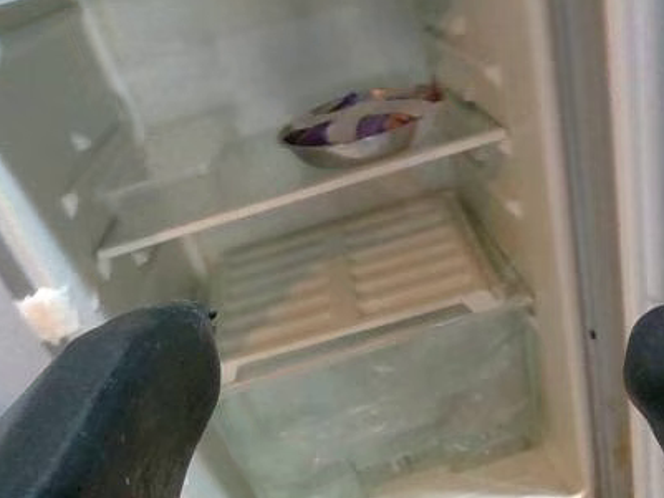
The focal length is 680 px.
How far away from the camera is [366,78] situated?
2.732 ft

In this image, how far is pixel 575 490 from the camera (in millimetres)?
712

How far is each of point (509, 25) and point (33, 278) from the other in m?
0.41

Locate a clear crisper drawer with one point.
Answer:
(383, 383)

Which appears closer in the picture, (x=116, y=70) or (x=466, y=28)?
(x=466, y=28)

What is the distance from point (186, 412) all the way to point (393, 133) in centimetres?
52.1

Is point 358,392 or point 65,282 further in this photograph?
point 358,392

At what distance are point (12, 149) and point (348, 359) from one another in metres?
0.35

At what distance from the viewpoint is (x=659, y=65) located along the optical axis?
1.113ft

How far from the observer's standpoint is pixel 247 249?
897 millimetres

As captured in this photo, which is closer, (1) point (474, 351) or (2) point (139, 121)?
(1) point (474, 351)

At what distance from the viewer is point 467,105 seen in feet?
2.22

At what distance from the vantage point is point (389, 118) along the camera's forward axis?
2.011 feet

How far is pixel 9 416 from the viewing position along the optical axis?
0.07m

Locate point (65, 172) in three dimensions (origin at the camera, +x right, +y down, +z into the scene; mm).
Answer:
(-229, -65, 613)

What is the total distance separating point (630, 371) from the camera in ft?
0.32

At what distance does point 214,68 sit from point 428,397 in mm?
450

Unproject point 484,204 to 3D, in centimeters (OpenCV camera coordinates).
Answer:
(17.2, -5.0, 75.7)
